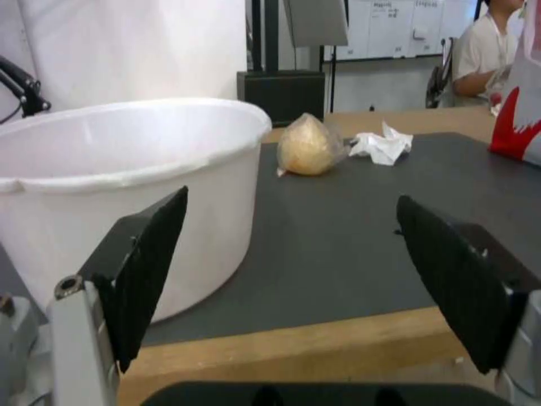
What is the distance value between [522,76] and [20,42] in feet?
3.386

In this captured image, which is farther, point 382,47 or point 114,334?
point 382,47

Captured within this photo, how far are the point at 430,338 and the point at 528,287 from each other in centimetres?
13.6

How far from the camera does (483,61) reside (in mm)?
1821

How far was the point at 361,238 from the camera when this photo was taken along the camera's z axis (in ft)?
0.896

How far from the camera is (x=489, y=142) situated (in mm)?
534

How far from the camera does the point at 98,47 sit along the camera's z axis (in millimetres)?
713

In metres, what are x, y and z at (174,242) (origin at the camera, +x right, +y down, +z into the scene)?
(-0.041, 0.012, 0.118)

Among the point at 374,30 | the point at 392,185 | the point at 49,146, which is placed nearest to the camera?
the point at 49,146

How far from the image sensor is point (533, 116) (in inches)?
15.65

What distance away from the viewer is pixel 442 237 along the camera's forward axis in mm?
99

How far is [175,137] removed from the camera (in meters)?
0.324

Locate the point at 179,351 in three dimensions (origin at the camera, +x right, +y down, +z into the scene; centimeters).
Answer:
(-6.1, 7.4, 18.1)

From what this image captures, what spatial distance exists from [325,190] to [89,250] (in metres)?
0.276

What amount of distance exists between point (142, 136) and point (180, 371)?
22.1 cm

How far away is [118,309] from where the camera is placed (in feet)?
0.259

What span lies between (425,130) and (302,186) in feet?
1.345

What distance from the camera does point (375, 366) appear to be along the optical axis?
0.632 feet

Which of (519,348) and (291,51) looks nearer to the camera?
(519,348)

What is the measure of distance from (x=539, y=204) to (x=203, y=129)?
0.401m

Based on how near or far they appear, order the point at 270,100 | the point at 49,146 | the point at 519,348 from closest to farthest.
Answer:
the point at 519,348 → the point at 49,146 → the point at 270,100

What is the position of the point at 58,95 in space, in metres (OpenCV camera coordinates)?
(-0.576, -0.223, 0.735)

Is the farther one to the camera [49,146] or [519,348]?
[49,146]
